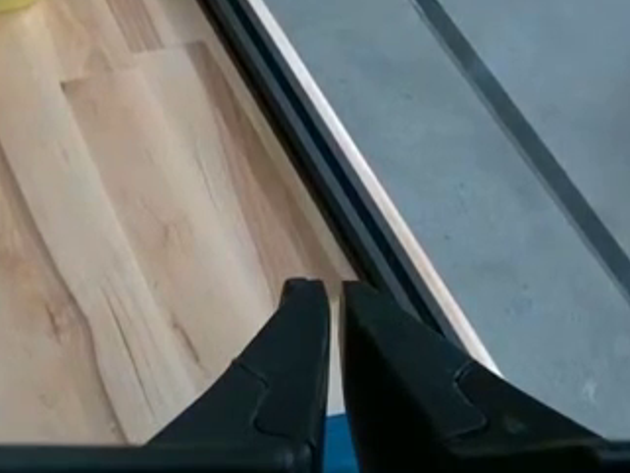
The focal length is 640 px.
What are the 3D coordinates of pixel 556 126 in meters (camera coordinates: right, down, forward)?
(0.630, -0.290, 1.690)

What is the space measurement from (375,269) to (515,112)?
148.5cm

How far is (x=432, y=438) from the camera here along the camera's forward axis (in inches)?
2.60

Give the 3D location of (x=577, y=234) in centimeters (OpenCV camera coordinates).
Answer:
(61.4, -0.6, 152.5)

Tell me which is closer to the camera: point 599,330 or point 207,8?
point 207,8

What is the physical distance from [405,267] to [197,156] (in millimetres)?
119

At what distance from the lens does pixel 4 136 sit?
0.30 metres

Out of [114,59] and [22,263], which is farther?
[114,59]

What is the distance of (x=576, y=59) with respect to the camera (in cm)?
185.1

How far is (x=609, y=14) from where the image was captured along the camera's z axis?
2.02 metres

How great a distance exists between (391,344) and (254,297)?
22.0cm

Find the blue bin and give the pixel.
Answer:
[334, 456]

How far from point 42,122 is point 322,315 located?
26.6cm

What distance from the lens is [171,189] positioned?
1.027 feet

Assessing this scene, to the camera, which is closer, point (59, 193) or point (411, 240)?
point (59, 193)

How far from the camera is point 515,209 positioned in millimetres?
1509

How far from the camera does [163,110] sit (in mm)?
334

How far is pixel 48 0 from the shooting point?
0.35m
